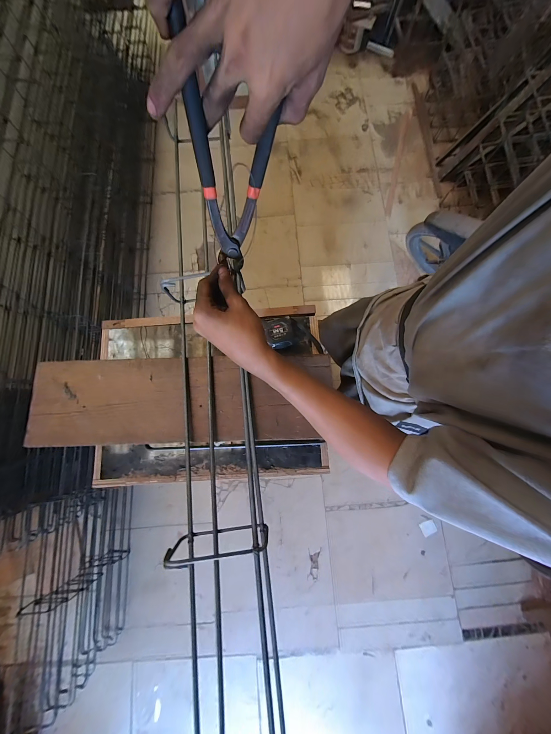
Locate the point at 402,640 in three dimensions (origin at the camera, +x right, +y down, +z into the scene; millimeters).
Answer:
(646, 1385, 1241)

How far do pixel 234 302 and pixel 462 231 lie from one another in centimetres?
121.2

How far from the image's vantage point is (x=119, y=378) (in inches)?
15.44

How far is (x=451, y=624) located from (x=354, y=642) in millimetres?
517

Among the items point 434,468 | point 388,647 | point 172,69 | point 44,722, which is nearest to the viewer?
point 172,69

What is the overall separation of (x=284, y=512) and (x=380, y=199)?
214.6 cm

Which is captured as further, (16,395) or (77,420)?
(16,395)

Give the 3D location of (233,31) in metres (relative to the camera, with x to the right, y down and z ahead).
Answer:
(-0.026, -0.210, 0.153)

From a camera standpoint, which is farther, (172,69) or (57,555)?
(57,555)

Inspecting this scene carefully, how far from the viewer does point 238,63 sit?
16.5 cm

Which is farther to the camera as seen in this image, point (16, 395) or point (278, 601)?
point (278, 601)

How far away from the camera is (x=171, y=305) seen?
154.4 cm

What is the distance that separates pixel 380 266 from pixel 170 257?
1383mm

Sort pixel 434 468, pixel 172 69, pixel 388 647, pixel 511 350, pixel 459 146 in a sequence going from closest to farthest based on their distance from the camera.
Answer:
1. pixel 172 69
2. pixel 511 350
3. pixel 434 468
4. pixel 388 647
5. pixel 459 146

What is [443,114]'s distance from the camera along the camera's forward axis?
1816 mm

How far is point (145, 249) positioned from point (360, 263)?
56.87 inches

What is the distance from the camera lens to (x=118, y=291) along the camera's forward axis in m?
1.455

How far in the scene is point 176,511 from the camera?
1.352 meters

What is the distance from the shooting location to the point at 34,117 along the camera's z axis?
1152 mm

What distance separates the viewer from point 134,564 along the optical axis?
1313 mm

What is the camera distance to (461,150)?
164.0 centimetres

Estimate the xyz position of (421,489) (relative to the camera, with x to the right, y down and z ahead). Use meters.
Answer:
(0.139, 0.116, 0.233)

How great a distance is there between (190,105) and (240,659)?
2053 mm
